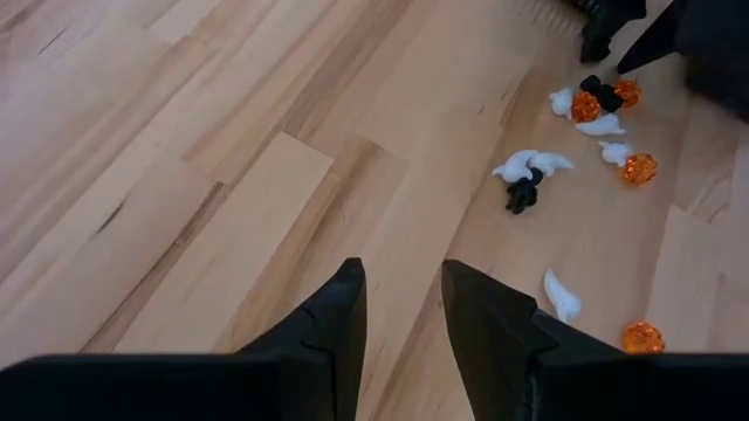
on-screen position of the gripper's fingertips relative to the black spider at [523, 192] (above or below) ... Below.
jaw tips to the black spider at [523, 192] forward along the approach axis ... 15 cm.
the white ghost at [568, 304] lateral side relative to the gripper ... Right.
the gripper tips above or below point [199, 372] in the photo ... Above.
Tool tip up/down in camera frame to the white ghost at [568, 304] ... Down.
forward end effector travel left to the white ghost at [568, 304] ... 11 cm.
